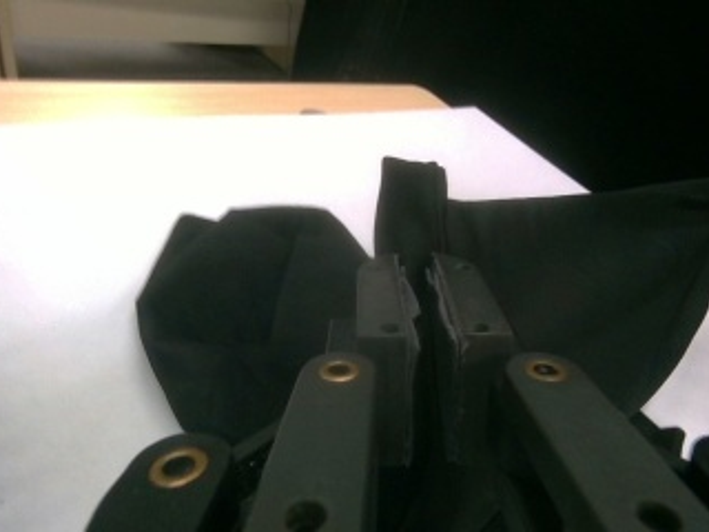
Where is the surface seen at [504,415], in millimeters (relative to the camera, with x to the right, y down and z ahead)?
(23, 23, 72)

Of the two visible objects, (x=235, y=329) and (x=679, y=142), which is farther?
(x=679, y=142)

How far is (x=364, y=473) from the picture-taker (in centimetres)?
5.3

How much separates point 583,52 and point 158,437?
0.982 meters

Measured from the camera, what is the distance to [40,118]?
37.0 cm

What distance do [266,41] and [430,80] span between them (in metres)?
0.710

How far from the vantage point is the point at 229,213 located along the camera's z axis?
0.325 metres

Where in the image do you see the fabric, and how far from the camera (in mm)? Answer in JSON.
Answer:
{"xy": [563, 267], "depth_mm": 217}

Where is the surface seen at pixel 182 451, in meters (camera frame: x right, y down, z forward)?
(-0.022, 0.023, 0.061)

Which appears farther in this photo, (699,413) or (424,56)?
(424,56)

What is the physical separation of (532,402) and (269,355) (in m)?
0.202

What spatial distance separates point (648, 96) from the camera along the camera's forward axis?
0.818 m

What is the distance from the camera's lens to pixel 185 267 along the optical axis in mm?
266

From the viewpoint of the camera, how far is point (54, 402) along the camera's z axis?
20.6 centimetres

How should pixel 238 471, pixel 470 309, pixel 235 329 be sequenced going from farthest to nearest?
pixel 235 329
pixel 470 309
pixel 238 471

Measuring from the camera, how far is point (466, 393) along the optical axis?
79 millimetres

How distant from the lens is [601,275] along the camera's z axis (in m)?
0.220

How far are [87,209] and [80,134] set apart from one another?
0.278 feet
